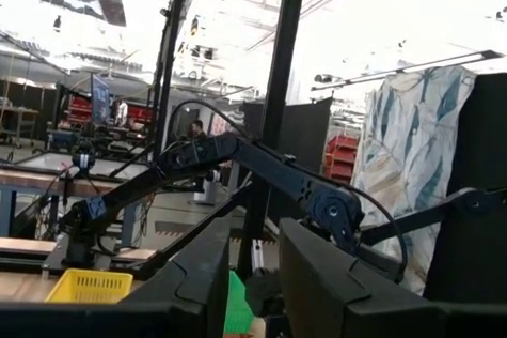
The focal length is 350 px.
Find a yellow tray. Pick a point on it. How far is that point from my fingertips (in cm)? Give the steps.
Where the fingertips would meet: pixel (257, 236), depth ≈ 11.0 cm
Yellow tray: pixel (98, 287), depth ≈ 60.7 cm
Ahead = object depth − fingertip depth = 60.7 − 11.0 = 49.7 cm
Right of the fingertips ≈ -23.3 cm
Down from the fingertips ≈ 17.6 cm
Straight-line distance = √(ahead² + right² + down²) = √(49.7² + (-23.3)² + 17.6²) = 57.6 cm
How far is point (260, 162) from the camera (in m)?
0.516
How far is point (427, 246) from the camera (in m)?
1.885
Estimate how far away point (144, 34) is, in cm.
485.7
